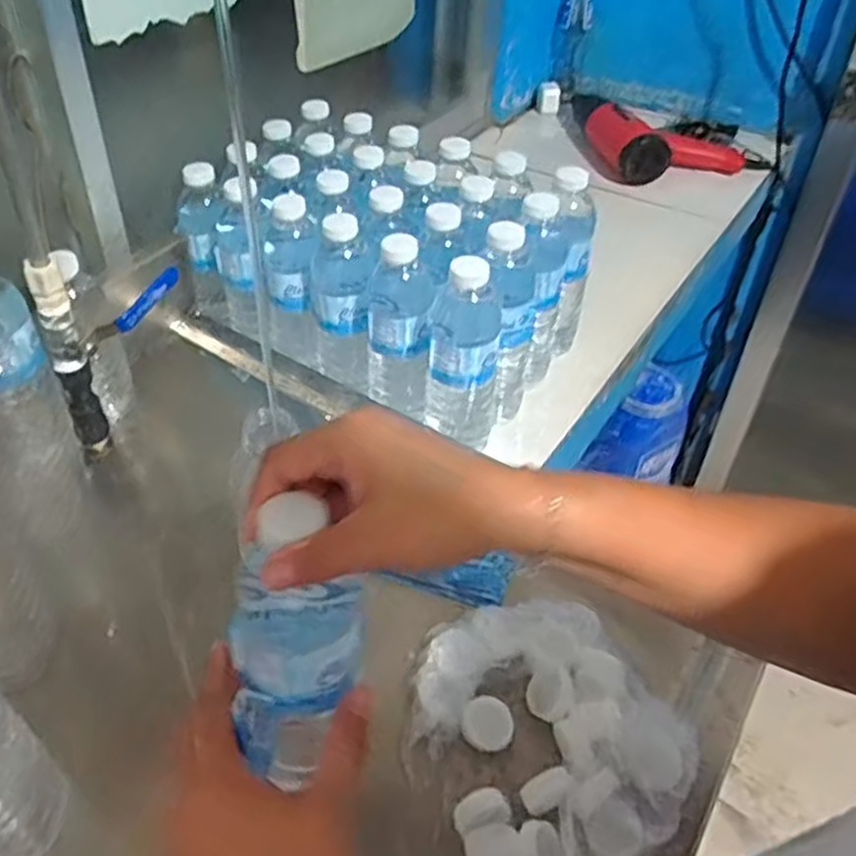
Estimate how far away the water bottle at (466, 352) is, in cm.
65.9
